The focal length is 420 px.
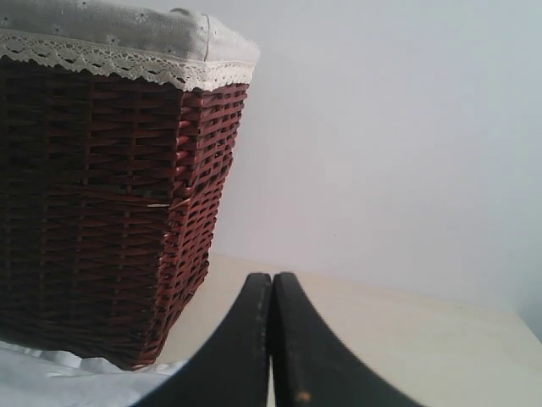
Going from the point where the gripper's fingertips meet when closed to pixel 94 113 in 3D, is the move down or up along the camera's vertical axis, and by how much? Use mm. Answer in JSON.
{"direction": "up", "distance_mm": 96}

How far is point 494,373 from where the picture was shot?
568mm

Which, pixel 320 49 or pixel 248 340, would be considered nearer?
pixel 248 340

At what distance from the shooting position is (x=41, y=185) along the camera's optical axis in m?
0.389

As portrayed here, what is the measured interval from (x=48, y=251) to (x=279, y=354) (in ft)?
1.297

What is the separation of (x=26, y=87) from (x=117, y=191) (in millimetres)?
120

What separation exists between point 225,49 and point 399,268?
50.1 cm

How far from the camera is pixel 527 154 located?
637 mm

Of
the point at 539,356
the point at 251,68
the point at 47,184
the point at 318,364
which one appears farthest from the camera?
the point at 539,356

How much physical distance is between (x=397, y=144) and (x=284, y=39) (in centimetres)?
23.2

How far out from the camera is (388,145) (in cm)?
64.4

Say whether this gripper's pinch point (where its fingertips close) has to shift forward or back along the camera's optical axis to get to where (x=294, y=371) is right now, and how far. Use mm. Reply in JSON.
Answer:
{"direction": "back", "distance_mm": 49}

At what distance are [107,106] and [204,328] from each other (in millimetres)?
315

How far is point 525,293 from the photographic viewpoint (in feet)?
2.362

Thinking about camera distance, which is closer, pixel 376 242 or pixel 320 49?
pixel 320 49

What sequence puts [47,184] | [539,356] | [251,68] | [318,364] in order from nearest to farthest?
[318,364] → [47,184] → [251,68] → [539,356]

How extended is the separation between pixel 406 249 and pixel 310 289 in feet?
0.577

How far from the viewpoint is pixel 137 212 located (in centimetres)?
39.2

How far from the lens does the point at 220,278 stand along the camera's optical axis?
2.178 ft

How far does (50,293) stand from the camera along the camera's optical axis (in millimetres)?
438

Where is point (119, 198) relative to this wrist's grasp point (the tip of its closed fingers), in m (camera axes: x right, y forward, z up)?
(-0.138, 0.267, 0.020)

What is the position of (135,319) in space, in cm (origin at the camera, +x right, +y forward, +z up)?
(-14.0, 44.0, -13.9)

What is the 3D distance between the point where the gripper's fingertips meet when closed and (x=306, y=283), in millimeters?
594

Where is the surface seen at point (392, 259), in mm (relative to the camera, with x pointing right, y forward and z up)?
(210, 713, -125)

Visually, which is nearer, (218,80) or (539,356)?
(218,80)

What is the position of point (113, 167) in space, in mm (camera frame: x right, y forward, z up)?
(-141, 378, 17)

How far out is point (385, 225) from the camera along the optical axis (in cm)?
69.1
